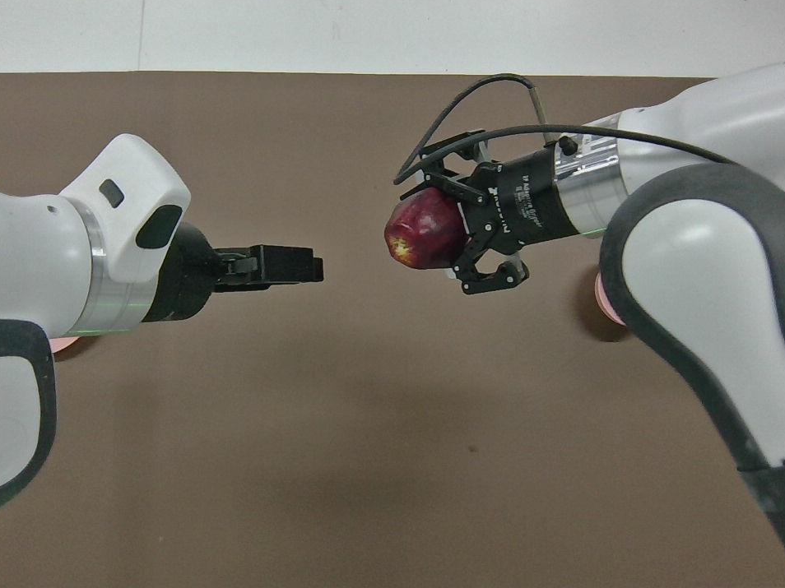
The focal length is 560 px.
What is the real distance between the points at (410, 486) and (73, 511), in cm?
49.1
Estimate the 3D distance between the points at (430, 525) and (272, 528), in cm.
23.2
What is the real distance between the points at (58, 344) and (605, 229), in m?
0.811
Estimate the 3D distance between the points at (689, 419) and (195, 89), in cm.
94.1
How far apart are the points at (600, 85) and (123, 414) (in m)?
0.919
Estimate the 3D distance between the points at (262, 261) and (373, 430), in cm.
50.1
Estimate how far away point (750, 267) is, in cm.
26.9
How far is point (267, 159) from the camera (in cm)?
91.2
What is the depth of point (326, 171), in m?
0.909
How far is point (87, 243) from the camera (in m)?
0.333
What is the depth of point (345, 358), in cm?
86.5
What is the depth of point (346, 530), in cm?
82.8
